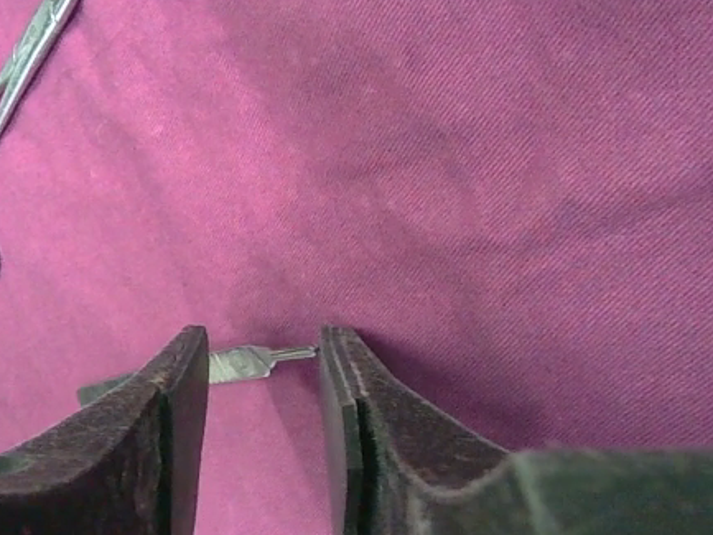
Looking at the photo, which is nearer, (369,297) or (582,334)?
(582,334)

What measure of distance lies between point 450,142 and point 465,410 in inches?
2.24

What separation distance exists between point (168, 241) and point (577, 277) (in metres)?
0.102

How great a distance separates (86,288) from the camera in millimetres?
195

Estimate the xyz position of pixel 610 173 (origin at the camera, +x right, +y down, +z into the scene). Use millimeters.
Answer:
(41, -15, 109)

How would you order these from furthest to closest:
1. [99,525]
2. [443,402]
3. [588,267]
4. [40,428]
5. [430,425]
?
[40,428]
[443,402]
[588,267]
[430,425]
[99,525]

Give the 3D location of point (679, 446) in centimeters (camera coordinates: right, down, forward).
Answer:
(5.7, 3.2, 12.1)

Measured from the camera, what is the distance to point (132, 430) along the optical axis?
8.4 centimetres

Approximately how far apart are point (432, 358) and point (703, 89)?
7.0cm

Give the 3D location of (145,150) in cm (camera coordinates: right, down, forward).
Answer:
(-5.4, -3.0, 16.1)

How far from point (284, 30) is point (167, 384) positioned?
0.074 m

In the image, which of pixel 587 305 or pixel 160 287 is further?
pixel 160 287

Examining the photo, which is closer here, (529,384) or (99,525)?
(99,525)

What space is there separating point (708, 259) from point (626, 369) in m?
0.025

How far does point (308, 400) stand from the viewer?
0.163m

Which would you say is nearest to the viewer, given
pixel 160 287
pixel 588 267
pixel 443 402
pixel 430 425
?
pixel 430 425

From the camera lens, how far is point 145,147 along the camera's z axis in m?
0.161

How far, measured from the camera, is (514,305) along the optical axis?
4.98 inches

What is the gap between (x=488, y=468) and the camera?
0.238 ft

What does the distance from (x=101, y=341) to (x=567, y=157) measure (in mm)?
153

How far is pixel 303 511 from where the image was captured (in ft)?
0.586

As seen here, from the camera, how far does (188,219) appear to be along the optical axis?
0.162 m

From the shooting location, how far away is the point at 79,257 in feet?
0.628
